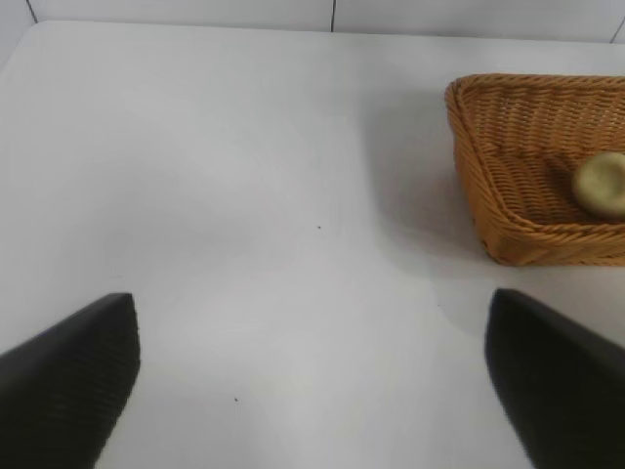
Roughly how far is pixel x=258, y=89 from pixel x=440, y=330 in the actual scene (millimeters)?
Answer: 344 millimeters
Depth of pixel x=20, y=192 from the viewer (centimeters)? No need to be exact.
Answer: 46 centimeters
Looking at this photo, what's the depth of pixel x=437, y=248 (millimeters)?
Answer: 452 millimeters
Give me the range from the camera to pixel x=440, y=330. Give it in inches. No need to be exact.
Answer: 16 inches
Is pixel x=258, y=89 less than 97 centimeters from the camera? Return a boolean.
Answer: true
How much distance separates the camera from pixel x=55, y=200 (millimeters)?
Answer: 455 millimeters
